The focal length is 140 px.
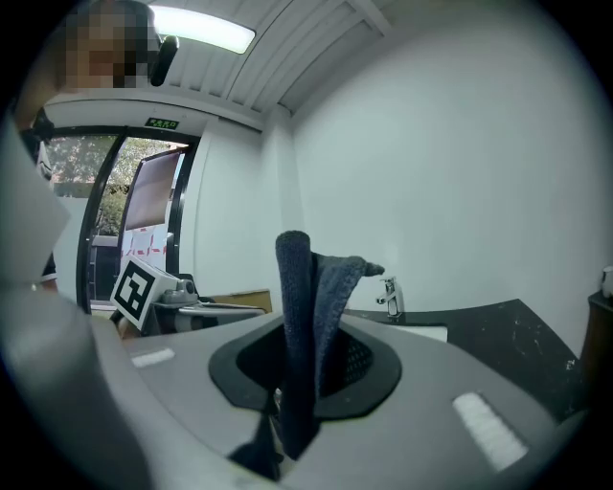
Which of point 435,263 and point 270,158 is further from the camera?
point 270,158

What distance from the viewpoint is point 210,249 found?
88.9cm

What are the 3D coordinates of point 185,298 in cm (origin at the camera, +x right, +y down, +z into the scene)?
(-17.7, 8.3, 16.3)

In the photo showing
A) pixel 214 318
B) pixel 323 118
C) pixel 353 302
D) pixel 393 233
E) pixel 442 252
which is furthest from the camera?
pixel 323 118

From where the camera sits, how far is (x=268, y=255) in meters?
1.02

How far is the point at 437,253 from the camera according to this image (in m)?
0.45

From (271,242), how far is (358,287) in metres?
0.64

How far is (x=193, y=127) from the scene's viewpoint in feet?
3.49

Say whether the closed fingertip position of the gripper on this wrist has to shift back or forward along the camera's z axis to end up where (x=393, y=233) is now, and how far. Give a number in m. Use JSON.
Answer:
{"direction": "forward", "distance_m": 0.494}

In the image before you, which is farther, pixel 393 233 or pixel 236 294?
pixel 236 294

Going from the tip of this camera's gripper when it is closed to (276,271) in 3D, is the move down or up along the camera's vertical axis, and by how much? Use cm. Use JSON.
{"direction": "down", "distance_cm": 14.9}

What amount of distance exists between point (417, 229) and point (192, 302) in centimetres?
73.1

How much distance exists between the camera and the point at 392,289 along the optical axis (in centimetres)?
51.5

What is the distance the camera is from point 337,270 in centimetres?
7.3

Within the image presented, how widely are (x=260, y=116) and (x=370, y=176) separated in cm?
155.1

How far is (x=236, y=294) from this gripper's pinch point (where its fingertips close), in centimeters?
95.9

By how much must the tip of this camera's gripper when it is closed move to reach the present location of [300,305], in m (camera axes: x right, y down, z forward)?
(0.003, -0.016, -0.029)

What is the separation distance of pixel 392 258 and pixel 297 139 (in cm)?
130.1

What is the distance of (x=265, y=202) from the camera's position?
1115 mm

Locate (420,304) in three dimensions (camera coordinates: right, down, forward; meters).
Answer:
(0.466, 0.264, 0.479)

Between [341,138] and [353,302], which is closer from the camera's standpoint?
[353,302]

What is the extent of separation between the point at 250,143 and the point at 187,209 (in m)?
0.97

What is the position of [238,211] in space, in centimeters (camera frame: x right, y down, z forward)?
(-55.9, -24.0, 107.6)

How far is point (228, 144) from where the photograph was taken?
44.88 inches

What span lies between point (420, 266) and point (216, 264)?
1157 millimetres

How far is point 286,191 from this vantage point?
102.4 centimetres

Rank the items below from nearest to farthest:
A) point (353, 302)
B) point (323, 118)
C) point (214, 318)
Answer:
point (214, 318) < point (353, 302) < point (323, 118)
